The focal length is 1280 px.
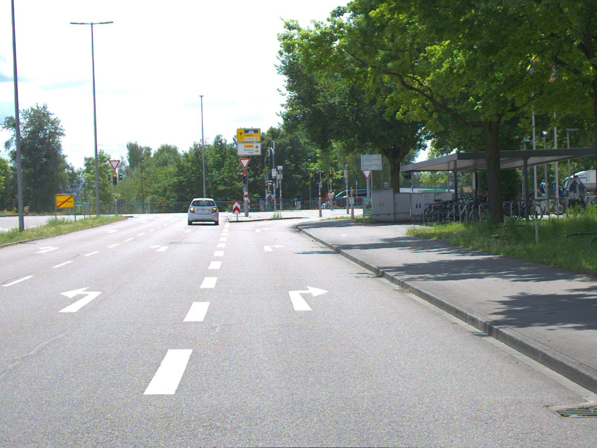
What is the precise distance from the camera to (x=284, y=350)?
523 inches

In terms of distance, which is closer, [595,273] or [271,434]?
[271,434]

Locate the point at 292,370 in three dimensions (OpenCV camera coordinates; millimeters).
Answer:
(-53, 1329, 11669)

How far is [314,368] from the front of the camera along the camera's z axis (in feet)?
38.5

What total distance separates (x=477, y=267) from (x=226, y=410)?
52.5 ft

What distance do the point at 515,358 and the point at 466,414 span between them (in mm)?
3289

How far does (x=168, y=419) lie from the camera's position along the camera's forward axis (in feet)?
30.4

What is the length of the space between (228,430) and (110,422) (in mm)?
892

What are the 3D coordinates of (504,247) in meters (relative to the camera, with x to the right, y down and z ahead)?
(4.79, 0.55, 29.63)

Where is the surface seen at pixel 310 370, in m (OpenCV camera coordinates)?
(0.11, 1.33, 11.67)

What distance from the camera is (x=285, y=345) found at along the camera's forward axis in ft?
44.8

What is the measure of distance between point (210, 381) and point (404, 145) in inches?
2122

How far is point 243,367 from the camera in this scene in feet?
39.0

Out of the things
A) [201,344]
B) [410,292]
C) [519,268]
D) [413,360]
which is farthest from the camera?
[519,268]

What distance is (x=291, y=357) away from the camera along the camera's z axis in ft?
41.7

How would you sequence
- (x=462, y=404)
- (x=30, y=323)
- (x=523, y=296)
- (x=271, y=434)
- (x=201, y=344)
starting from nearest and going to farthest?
(x=271, y=434)
(x=462, y=404)
(x=201, y=344)
(x=30, y=323)
(x=523, y=296)

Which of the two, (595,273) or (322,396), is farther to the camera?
(595,273)

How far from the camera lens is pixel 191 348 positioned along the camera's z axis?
44.1ft

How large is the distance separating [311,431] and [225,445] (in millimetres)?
650

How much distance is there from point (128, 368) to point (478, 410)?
386 cm

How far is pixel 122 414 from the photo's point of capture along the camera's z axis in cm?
937

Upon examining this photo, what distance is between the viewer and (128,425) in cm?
890

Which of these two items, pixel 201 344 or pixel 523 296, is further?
pixel 523 296
